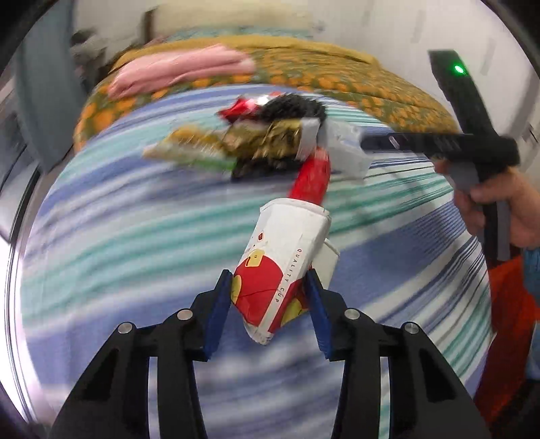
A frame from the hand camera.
[request] Is the crushed paper cup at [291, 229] narrow enough to fit between the fingers when they open to 2 centimeters? (Y/N)
[reply] N
[request] For the striped cloth at [128, 236] to end up horizontally centred in the image, which way sideways does it need to move?
[reply] right
[request] For a robot that picked up the striped cloth at [128, 236], which way would it carry it to reach the crushed paper cup, left or right in the frame?
[reply] right
